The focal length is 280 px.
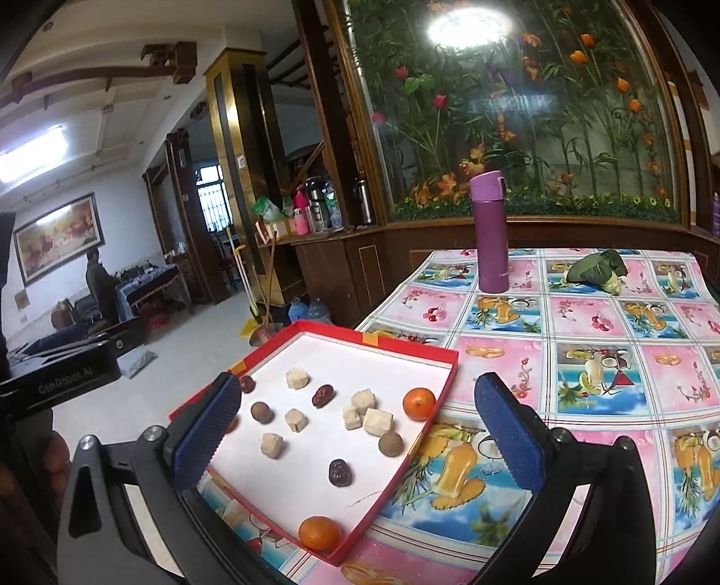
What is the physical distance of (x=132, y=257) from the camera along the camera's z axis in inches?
134.97

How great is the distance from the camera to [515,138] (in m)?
0.976

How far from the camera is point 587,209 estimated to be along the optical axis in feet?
2.938

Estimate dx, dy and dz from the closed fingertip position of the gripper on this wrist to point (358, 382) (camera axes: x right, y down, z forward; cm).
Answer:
(0.1, 6.3, 18.2)

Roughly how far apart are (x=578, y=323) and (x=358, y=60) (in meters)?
1.682

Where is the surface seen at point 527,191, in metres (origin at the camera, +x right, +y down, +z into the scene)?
(0.819, -0.507, 1.074)

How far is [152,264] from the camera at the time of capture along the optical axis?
12.383 feet

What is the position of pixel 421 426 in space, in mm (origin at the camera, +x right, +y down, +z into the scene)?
(61, 123, 237)

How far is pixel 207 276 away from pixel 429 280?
11.298 feet

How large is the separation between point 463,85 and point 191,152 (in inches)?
173.70

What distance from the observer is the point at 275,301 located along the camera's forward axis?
2187 mm

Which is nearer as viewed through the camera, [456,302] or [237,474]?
[237,474]

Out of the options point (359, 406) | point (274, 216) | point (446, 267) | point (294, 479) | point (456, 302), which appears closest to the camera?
point (294, 479)

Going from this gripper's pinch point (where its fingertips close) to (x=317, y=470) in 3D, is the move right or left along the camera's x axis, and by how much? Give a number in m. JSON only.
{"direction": "left", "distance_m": 0.035}

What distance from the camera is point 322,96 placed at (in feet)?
4.367

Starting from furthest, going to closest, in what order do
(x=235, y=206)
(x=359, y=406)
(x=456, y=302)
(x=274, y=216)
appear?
1. (x=235, y=206)
2. (x=274, y=216)
3. (x=456, y=302)
4. (x=359, y=406)

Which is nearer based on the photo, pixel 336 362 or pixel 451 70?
pixel 336 362

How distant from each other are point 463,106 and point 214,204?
498.1 centimetres

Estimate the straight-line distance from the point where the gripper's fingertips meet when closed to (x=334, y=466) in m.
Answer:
0.126

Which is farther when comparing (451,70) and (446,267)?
(451,70)

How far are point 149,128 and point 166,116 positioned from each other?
0.413 metres

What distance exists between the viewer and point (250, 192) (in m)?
1.863

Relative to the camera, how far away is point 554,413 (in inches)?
7.89

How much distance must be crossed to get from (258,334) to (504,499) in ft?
6.894

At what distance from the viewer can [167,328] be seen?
2902 millimetres

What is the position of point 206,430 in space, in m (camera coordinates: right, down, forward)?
(-0.050, 0.045, 0.075)

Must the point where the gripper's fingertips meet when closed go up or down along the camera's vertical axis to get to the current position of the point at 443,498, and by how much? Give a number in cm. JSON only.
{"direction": "down", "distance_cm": 12.0}
